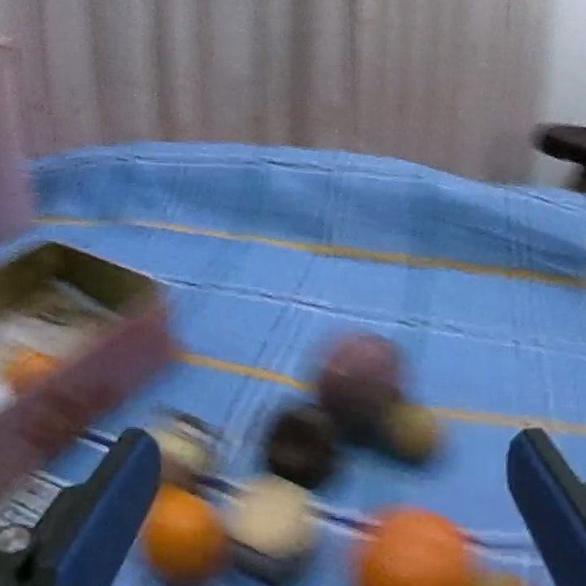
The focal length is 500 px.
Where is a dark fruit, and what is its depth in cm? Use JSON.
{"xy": [303, 443], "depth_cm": 21.0}
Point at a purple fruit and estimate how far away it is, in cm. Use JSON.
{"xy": [360, 373], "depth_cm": 22.2}
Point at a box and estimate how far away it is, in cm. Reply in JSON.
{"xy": [35, 398], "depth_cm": 20.2}
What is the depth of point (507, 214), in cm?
37.9
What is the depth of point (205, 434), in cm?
20.8
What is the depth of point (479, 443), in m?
0.237
